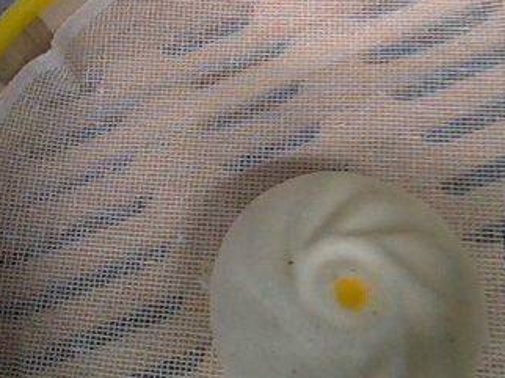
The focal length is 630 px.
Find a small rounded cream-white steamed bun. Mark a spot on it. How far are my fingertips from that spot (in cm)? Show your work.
Where the fingertips would meet: pixel (237, 230), depth ≈ 10.2 cm
Small rounded cream-white steamed bun: pixel (348, 312), depth ≈ 11.5 cm
Ahead = object depth - fingertip depth = 11.5 - 10.2 = 1.3 cm
Right of the fingertips ≈ 2.2 cm
Down from the fingertips ≈ 1.8 cm
Straight-line distance = √(ahead² + right² + down²) = √(1.3² + 2.2² + 1.8²) = 3.1 cm
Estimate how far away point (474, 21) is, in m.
0.173
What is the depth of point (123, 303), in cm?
15.8
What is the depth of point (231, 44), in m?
0.183
